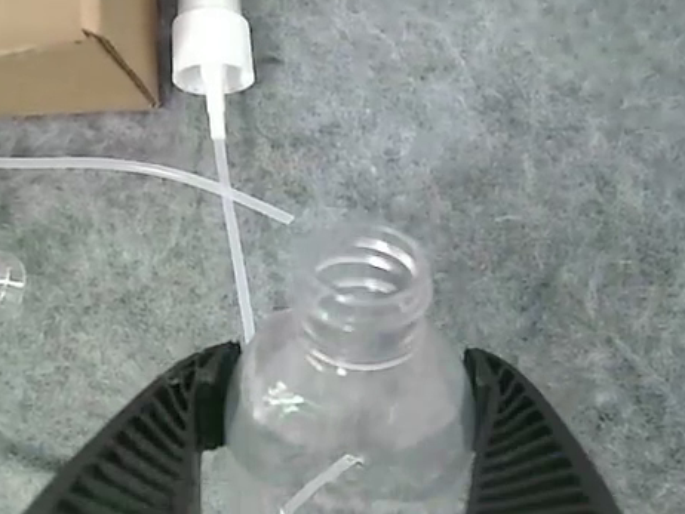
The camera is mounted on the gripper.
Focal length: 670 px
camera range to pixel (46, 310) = 0.206 meters.
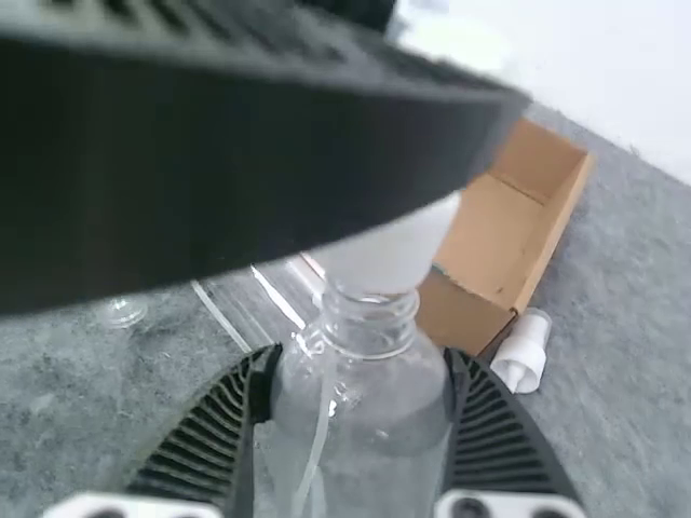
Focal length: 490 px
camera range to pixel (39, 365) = 0.203 meters.
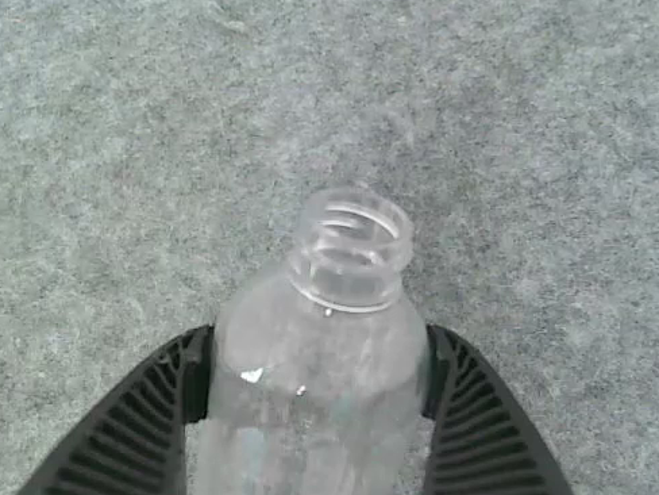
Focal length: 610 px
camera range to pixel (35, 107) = 0.290 meters.
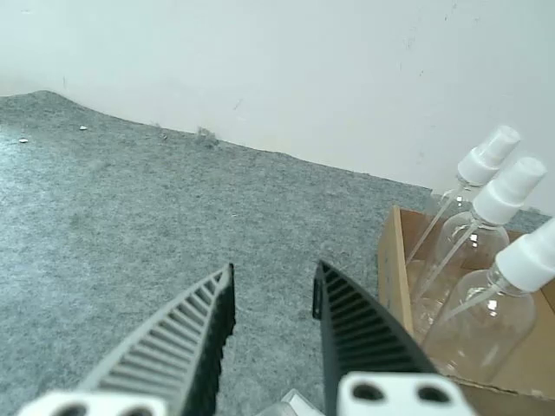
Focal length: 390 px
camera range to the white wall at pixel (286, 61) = 0.528 meters.
